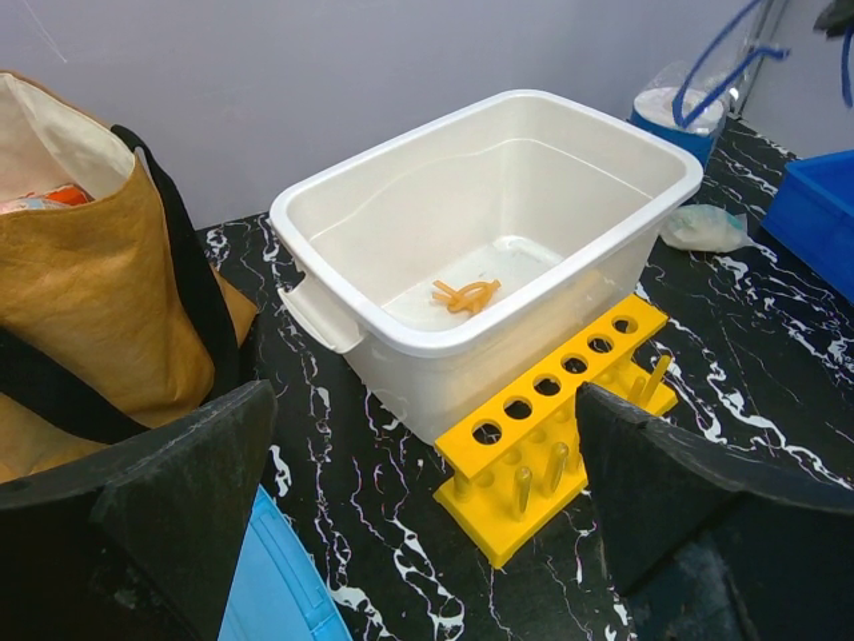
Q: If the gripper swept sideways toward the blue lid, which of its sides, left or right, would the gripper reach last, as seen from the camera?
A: Left
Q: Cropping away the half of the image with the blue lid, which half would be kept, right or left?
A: Right
